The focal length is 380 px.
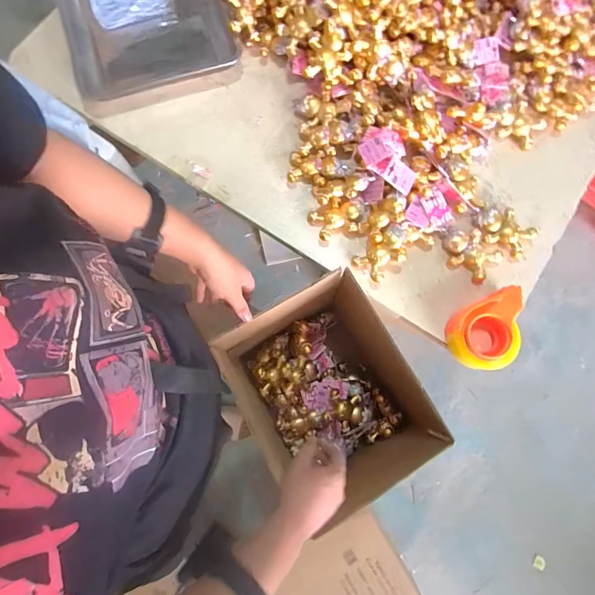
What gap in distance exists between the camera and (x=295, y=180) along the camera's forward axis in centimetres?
75.5

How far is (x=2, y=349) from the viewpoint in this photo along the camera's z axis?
19.6 centimetres

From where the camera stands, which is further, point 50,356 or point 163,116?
point 163,116

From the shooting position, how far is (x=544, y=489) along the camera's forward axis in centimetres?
125.8

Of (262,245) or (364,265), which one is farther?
(262,245)

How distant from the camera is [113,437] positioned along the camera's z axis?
0.252 m

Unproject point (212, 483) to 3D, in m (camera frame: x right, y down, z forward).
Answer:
(-0.284, 0.626, 1.280)

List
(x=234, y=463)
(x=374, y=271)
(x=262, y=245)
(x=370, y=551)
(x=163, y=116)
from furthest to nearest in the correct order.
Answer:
1. (x=262, y=245)
2. (x=234, y=463)
3. (x=370, y=551)
4. (x=163, y=116)
5. (x=374, y=271)

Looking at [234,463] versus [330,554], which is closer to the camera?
[330,554]

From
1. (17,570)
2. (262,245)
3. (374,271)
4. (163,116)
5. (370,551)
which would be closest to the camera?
(17,570)

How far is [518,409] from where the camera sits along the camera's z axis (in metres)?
1.331

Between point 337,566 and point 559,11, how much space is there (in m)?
1.411

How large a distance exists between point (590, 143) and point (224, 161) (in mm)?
767

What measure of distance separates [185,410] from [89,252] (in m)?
0.180

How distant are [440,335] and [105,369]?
61.8 centimetres

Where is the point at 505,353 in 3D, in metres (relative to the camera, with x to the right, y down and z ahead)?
(0.359, 0.096, 0.657)

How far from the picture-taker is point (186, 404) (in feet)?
1.238

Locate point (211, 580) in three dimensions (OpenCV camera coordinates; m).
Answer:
(-0.092, 0.302, 0.406)

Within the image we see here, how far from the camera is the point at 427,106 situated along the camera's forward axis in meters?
0.734

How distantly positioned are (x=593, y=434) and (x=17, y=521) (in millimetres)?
1598

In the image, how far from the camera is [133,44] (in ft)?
2.790

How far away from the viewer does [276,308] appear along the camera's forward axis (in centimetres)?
63.0

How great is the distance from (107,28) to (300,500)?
0.999 m
